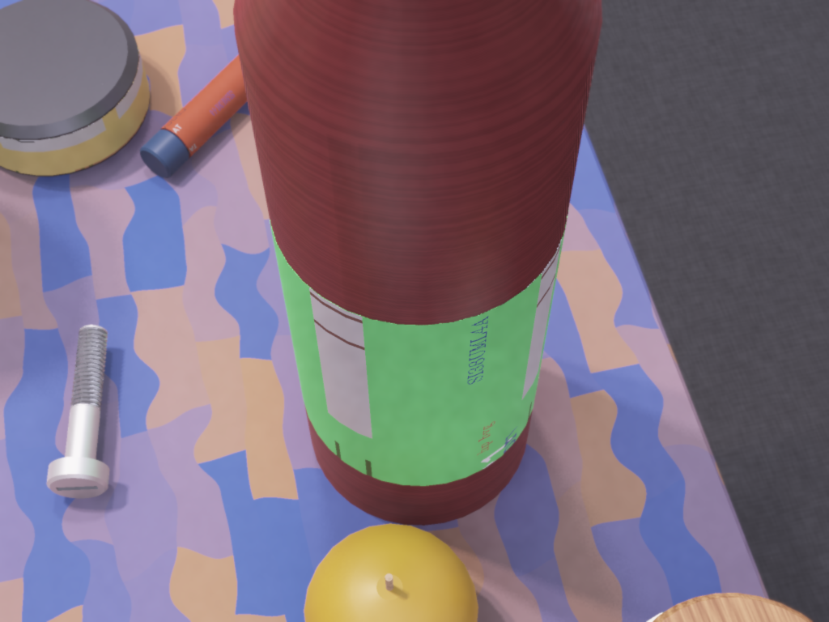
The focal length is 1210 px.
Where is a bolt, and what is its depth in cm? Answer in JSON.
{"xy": [83, 423], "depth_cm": 47.2}
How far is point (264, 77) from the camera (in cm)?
27.6
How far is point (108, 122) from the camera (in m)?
0.538
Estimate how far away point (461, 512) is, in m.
0.464
